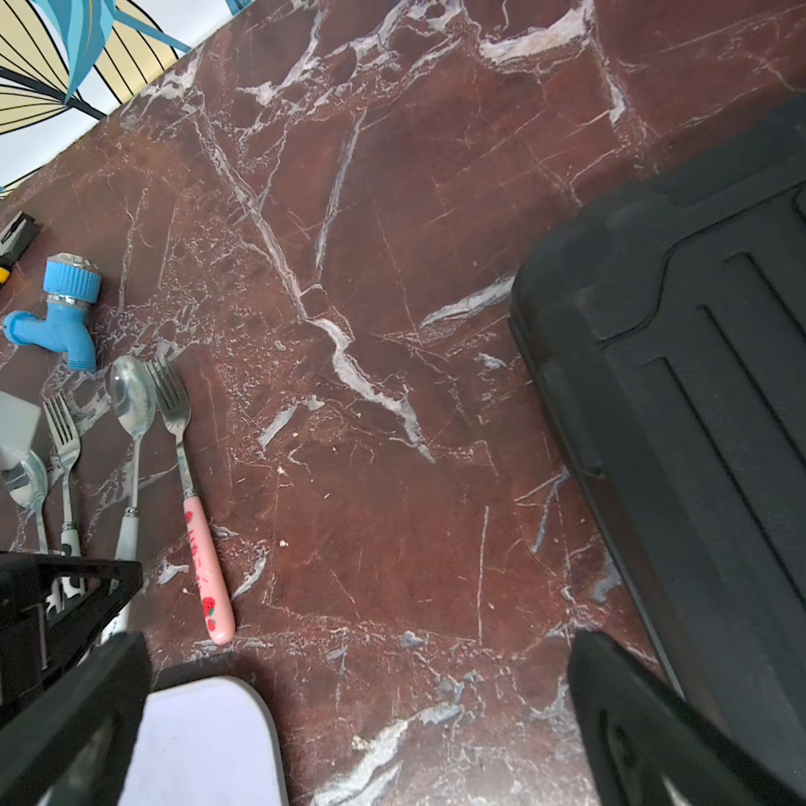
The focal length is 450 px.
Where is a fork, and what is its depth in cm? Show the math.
Pixel: (174, 404)
Opposite edges: (163, 359), (226, 642)
Apparent size = sqrt((226 - 163)^2 + (642 - 359)^2) = 290 px
Physical size ≈ 18.4 cm
Distance = focal length * physical size / apparent size = 450 * 18.4 / 290 = 28.6 cm
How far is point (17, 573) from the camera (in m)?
0.191
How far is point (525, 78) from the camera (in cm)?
27.3
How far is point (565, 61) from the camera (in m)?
0.266
